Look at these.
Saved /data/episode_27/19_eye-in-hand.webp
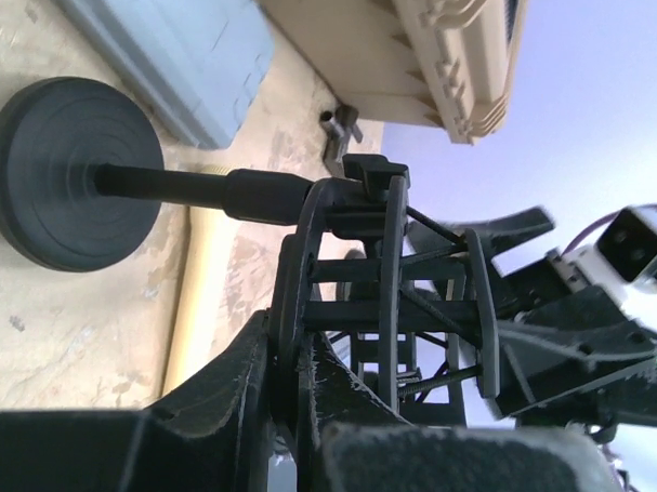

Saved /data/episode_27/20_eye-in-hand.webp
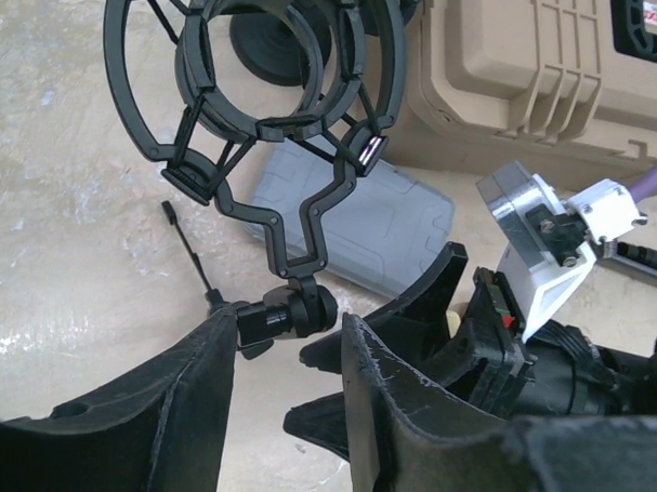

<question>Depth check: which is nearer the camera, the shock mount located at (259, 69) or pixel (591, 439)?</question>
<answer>pixel (591, 439)</answer>
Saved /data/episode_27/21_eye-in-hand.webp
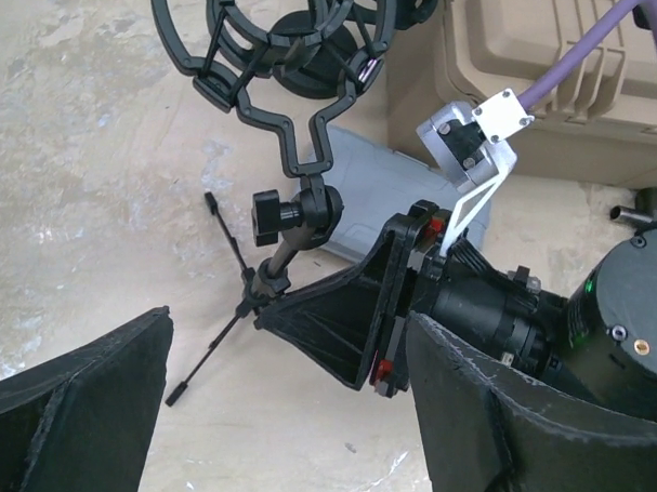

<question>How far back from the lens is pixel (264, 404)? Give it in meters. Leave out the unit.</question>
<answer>0.427</answer>
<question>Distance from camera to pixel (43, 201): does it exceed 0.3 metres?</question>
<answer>Yes</answer>
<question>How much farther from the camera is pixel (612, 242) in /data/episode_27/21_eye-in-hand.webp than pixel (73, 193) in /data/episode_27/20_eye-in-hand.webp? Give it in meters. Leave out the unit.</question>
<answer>0.176</answer>
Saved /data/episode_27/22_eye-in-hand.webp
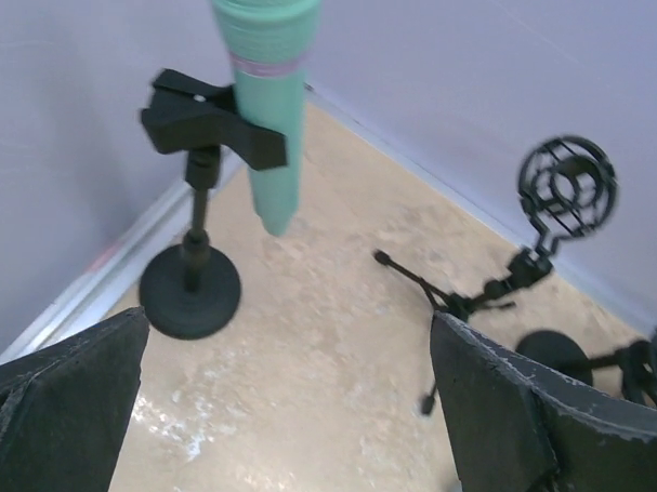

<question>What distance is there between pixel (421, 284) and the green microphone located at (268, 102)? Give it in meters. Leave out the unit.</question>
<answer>0.392</answer>
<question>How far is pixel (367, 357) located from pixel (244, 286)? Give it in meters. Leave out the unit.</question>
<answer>0.165</answer>
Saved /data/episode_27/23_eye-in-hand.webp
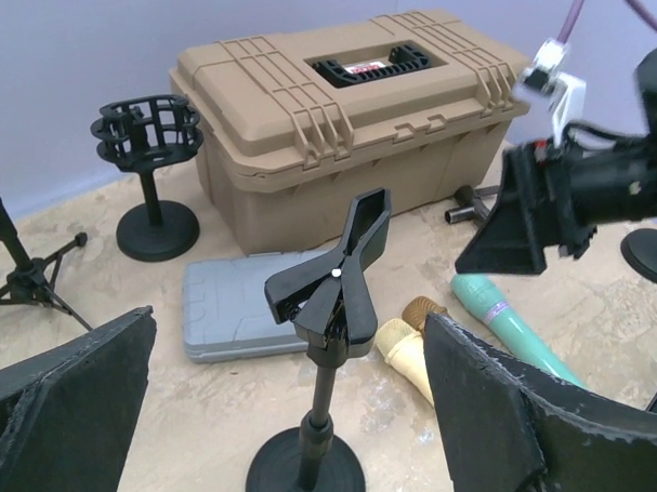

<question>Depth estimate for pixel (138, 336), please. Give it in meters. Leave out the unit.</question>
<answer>0.129</answer>
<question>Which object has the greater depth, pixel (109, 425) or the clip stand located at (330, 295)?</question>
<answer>clip stand located at (330, 295)</answer>
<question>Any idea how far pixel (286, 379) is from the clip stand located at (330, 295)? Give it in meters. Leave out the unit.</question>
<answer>0.333</answer>
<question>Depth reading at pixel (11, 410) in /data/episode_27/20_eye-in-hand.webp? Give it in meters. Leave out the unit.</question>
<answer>0.366</answer>
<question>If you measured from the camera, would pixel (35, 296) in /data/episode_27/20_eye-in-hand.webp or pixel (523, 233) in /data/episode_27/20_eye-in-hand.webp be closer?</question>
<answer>pixel (523, 233) in /data/episode_27/20_eye-in-hand.webp</answer>
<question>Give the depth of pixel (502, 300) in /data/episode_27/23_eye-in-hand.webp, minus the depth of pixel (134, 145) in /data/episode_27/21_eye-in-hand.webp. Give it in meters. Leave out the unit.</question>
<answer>0.107</answer>
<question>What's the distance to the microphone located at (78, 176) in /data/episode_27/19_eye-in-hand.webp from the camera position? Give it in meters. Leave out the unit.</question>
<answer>0.255</answer>
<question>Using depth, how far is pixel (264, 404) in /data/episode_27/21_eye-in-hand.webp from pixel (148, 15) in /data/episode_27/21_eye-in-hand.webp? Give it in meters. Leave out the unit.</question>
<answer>0.425</answer>
